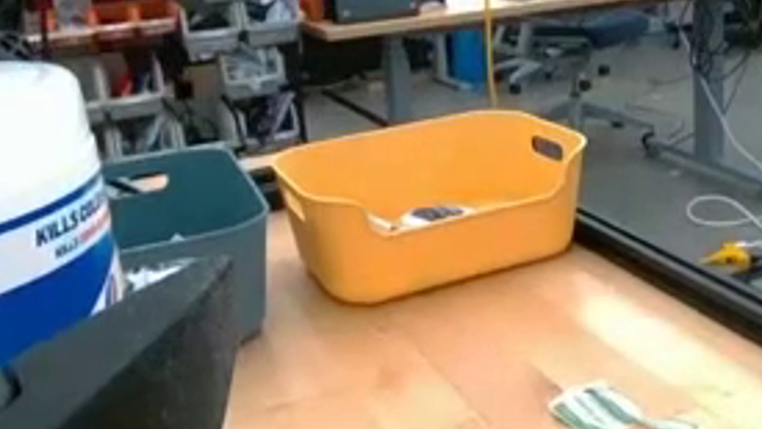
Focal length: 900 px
I'd like to know the width of the yellow bin at (480, 161). About 19.3 centimetres.
How far does the yellow bin at (480, 161) lie from the point of view of this shot? About 71.2 centimetres.
From where this photo was taken, how far away is the green-striped packet at (591, 408)? About 44.0 centimetres.
